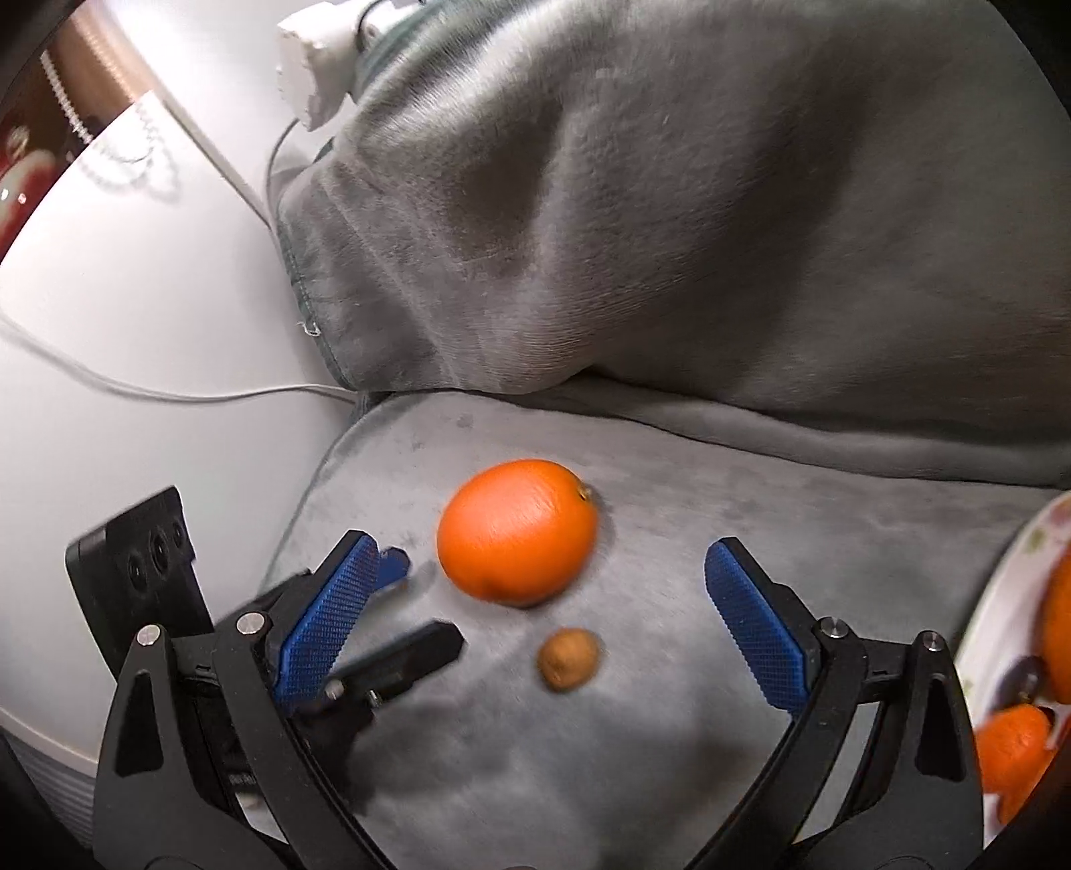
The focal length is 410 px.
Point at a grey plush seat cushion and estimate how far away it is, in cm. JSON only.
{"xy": [481, 768], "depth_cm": 14.3}
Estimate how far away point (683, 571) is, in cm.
16.2
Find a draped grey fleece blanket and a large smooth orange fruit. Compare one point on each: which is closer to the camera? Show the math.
Draped grey fleece blanket: at (797, 219), depth ≈ 9.2 cm
Large smooth orange fruit: at (515, 539), depth ≈ 15.6 cm
Comparison: 9.2 < 15.6
Closer: draped grey fleece blanket
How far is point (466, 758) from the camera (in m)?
0.149
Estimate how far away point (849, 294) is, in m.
0.101
